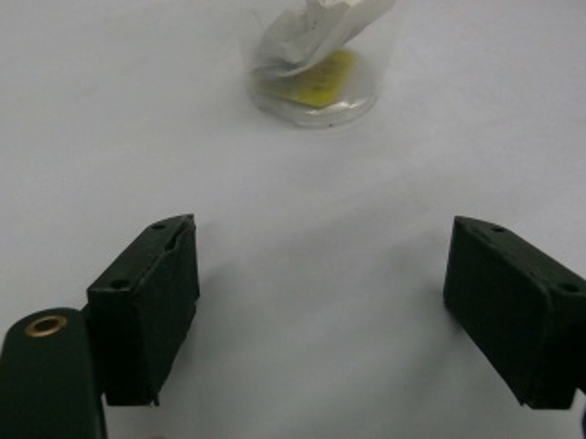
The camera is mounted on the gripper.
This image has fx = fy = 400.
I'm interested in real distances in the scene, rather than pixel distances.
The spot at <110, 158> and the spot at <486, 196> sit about 123 mm from each other.
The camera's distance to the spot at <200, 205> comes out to 123 mm.
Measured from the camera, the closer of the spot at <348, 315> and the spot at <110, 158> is the spot at <348, 315>.
